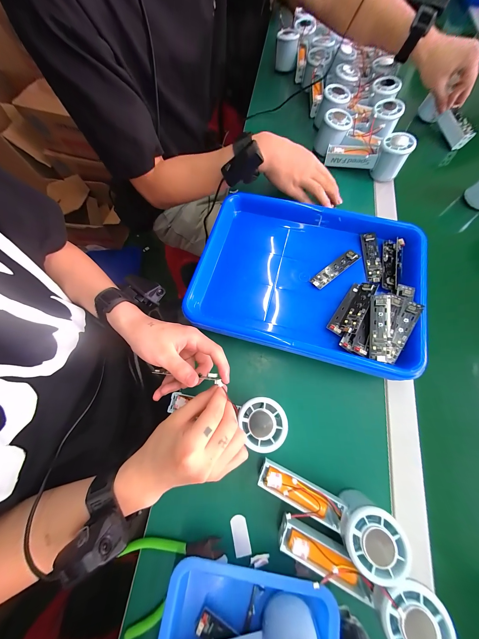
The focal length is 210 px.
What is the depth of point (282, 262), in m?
0.305
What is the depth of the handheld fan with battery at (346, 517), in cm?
24.0
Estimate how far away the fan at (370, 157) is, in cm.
41.7
